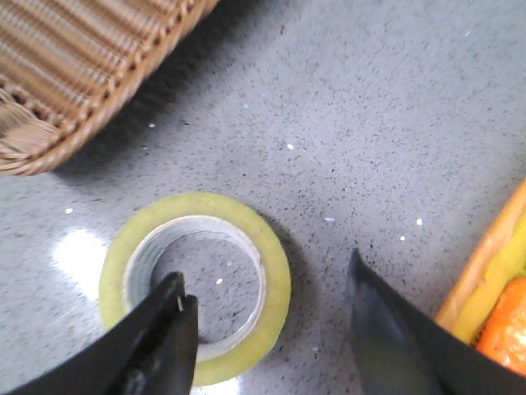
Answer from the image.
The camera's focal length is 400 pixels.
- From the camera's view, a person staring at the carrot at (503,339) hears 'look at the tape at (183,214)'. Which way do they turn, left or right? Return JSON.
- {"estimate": "left"}
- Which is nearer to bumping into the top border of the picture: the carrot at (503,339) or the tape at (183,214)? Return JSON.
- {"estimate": "the tape"}
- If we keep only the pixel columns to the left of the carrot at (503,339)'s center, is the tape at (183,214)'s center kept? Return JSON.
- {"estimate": "yes"}
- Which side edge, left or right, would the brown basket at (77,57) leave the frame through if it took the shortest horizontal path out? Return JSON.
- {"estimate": "left"}
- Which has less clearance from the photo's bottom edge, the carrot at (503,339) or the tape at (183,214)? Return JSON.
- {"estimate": "the carrot"}
